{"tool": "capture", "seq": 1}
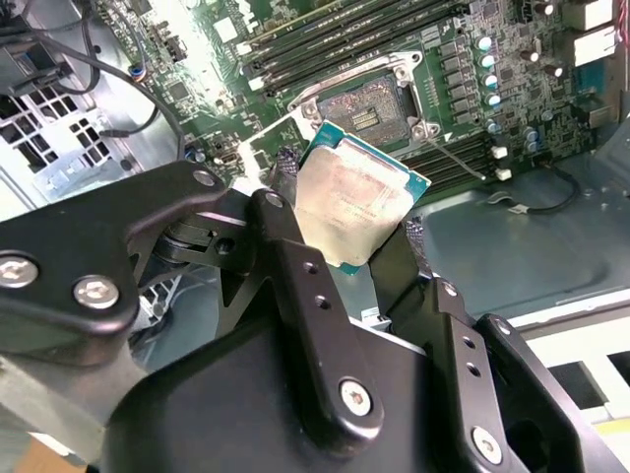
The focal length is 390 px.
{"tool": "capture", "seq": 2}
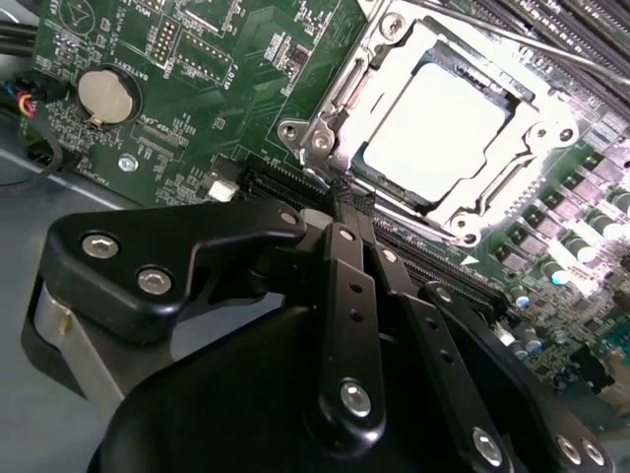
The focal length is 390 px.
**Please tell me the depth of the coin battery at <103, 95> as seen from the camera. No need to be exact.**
145 mm.

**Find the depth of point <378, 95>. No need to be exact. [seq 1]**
285 mm.

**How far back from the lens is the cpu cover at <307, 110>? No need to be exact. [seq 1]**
289 mm.

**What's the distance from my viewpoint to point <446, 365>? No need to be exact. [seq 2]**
80 mm.

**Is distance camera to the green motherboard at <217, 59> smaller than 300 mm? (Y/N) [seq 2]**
Y.

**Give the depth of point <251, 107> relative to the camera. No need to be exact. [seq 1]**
297 mm.

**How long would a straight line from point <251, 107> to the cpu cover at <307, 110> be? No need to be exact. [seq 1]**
44 mm.

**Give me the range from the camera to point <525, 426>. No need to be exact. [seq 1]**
92 mm.

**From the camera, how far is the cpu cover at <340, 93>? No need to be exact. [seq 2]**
142 mm.

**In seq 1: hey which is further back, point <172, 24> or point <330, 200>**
Point <172, 24>.

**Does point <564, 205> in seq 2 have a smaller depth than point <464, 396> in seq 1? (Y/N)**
N.

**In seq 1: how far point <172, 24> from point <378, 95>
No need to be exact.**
152 mm.

